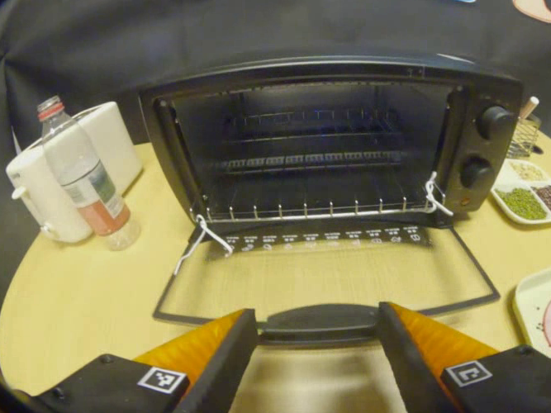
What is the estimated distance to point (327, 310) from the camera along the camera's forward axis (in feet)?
0.66

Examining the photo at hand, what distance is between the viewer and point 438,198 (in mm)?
230

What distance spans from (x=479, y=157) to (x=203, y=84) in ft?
0.84

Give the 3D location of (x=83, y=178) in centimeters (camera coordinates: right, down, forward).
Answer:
(-22.3, -3.2, 24.3)

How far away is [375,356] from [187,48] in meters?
0.63

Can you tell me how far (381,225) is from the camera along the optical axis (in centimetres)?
27.5

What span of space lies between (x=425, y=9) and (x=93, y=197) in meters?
0.67

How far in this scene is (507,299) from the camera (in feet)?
0.54

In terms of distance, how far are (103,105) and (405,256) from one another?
0.54 metres

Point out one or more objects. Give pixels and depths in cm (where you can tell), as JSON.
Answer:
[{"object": "bottle", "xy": [83, 175], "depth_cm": 24.3}, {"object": "oven", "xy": [329, 138]}, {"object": "bench", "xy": [86, 291]}, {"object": "door handle", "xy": [317, 324]}]

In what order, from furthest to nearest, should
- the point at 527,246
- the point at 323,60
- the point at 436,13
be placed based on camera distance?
the point at 436,13
the point at 527,246
the point at 323,60

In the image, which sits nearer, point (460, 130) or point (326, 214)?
point (460, 130)

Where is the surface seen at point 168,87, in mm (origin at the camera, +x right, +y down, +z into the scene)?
(-90, -107, 182)

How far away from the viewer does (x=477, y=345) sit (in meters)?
0.07

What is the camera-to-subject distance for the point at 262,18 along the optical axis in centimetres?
38.8

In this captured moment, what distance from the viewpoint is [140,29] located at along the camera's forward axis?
39.0 cm

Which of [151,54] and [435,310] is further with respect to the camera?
[151,54]

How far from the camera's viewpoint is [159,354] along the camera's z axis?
0.299 ft
